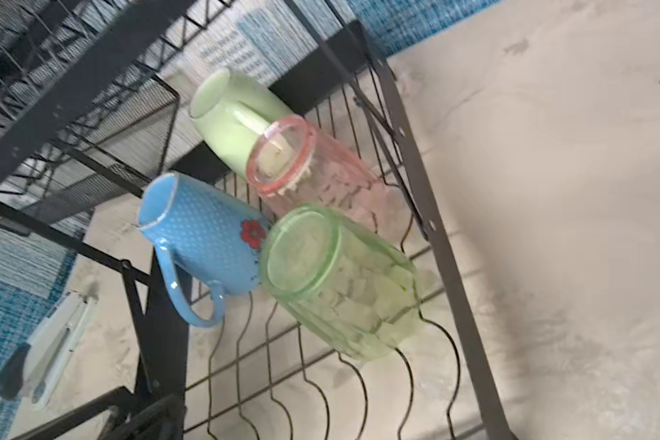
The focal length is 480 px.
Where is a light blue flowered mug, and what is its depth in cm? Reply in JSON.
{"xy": [207, 233], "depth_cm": 41.0}
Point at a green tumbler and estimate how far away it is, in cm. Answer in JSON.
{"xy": [335, 275], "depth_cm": 28.9}
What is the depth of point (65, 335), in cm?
65.8
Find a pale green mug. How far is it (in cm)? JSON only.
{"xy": [235, 106], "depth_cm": 42.1}
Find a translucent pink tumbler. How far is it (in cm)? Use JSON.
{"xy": [302, 168], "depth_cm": 34.8}
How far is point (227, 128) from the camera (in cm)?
42.9
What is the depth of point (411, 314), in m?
0.342
